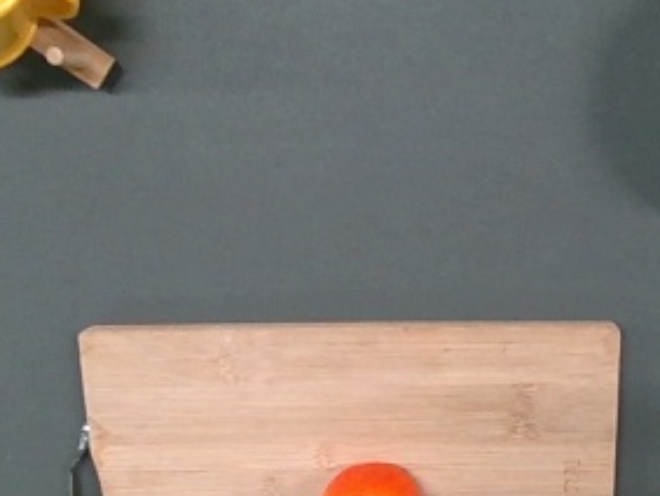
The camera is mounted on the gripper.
What is the distance between the camera and the spot at pixel (443, 305) (cm)?

55.4

How far away from the viewer does the spot at pixel (305, 190) sit (cm)?

55.6

From the camera, how far is the spot at pixel (370, 230) (cm)?

55.4

Need depth of the spot at pixel (24, 225) from the camera. (in cm)

57.9

